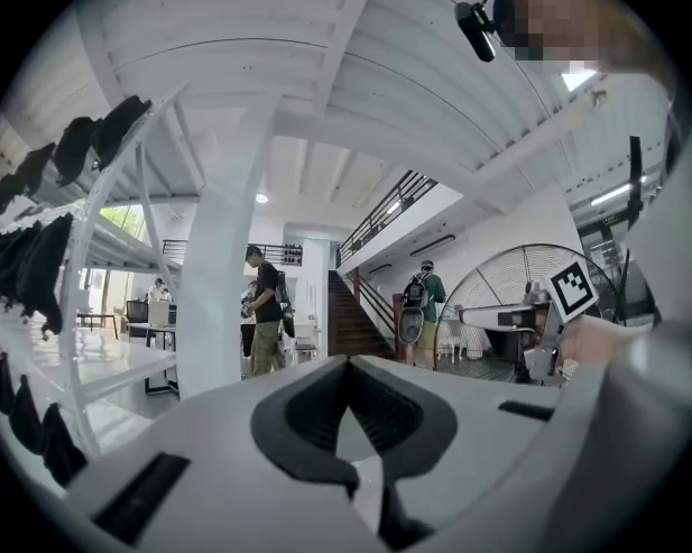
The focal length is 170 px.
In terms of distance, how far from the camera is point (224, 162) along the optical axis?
2.119 feet

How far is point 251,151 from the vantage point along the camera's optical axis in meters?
0.707

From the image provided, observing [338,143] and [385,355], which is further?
[385,355]

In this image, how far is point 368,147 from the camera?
48.26 inches

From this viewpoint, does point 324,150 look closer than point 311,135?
No

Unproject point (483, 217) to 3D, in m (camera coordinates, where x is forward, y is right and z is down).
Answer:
(2.618, 2.658, -1.152)

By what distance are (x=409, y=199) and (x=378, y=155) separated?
2282 millimetres

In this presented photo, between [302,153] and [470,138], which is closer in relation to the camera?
[470,138]

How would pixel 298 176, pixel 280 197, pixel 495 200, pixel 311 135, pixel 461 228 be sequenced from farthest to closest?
pixel 280 197 → pixel 298 176 → pixel 461 228 → pixel 495 200 → pixel 311 135

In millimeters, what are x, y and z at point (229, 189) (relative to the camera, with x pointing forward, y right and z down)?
(640, -538, -403)

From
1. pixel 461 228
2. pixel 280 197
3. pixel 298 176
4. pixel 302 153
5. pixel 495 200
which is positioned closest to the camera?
pixel 495 200

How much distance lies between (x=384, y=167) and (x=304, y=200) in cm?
349.9

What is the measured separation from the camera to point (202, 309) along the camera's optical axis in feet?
1.743

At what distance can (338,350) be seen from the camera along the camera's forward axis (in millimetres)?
2937

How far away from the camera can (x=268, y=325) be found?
1.700m

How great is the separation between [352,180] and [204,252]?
658.6 centimetres

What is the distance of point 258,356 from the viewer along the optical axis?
5.424 feet

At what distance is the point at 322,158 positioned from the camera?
4.941m

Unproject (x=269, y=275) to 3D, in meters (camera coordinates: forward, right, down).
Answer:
(1.789, -0.847, -0.012)

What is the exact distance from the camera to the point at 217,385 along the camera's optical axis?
49.2 cm

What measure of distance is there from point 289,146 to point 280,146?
0.895ft

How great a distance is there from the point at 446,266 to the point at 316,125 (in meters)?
3.664

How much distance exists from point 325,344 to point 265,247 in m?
4.887
